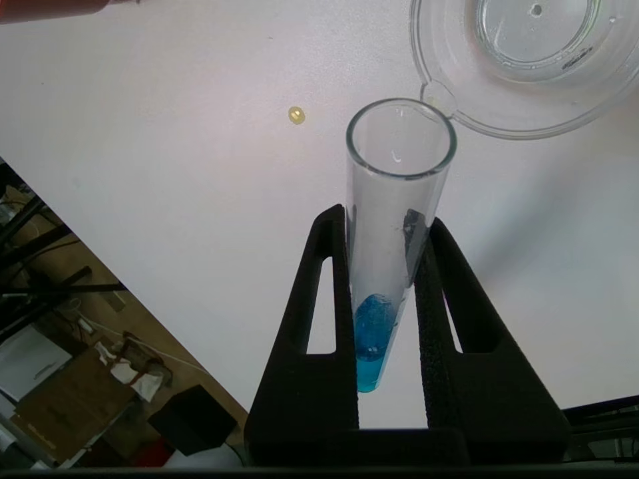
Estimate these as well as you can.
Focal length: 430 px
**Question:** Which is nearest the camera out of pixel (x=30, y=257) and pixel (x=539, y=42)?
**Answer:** pixel (x=539, y=42)

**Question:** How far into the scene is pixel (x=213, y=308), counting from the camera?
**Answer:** 0.397 m

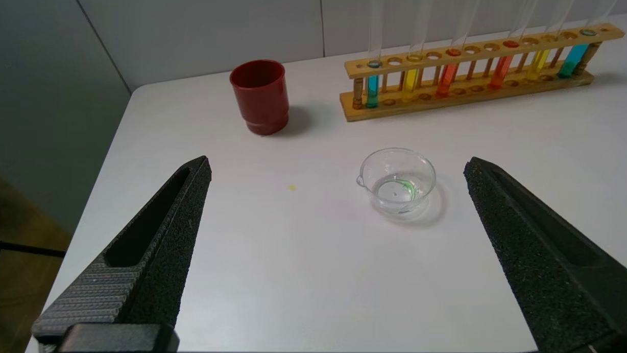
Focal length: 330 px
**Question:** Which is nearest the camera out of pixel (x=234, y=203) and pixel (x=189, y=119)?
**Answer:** pixel (x=234, y=203)

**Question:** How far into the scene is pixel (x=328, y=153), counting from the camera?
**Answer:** 0.482 m

